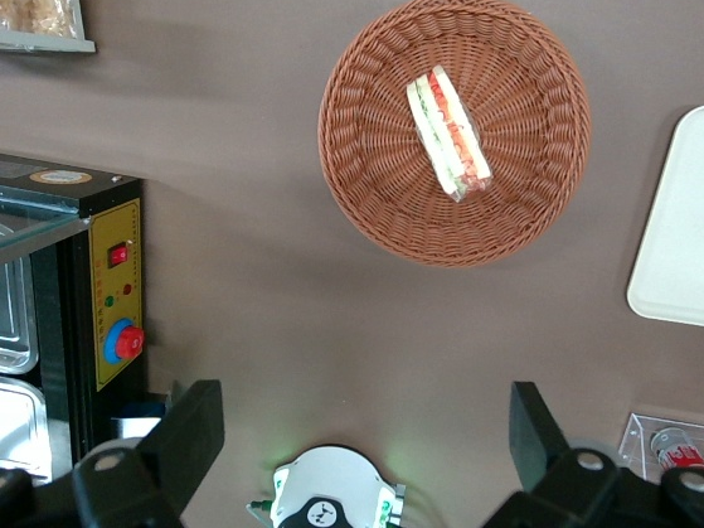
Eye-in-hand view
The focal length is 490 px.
Lateral offset, tool tip to the sandwich? A rough figure will do.
0.06 m right
If we only count the gripper's forward direction, how far is the sandwich from the fingertips? A rough figure will do.
About 0.34 m
